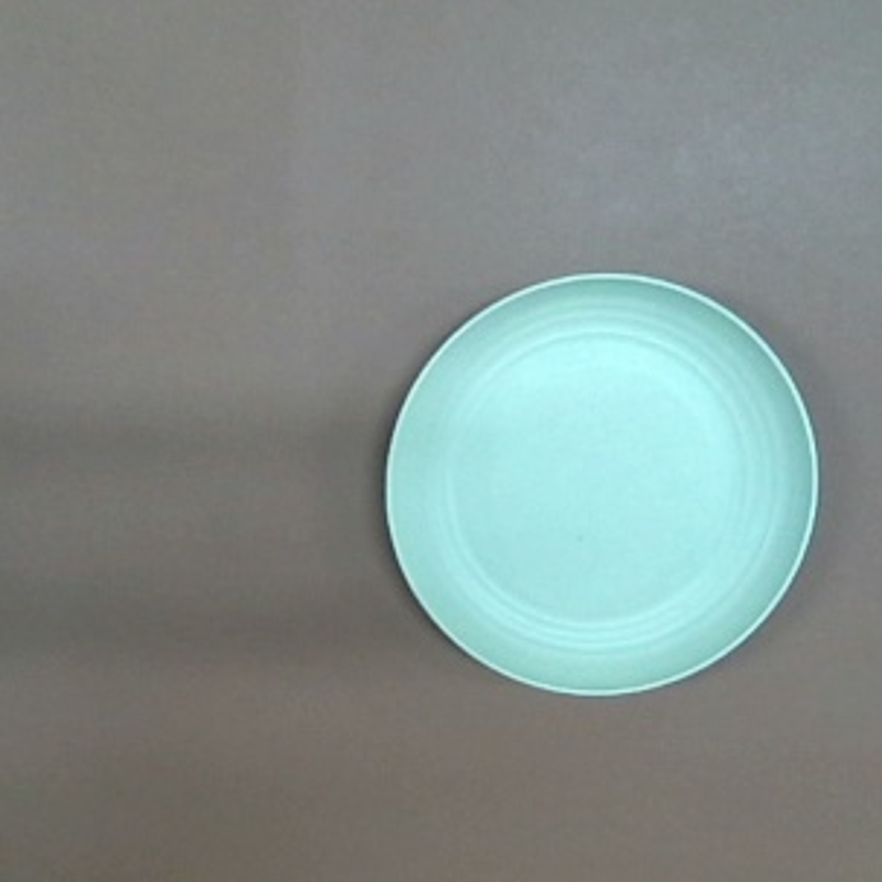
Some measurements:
the green plate physical width (millimetres): 224
the green plate distance from lens (millimetres): 603
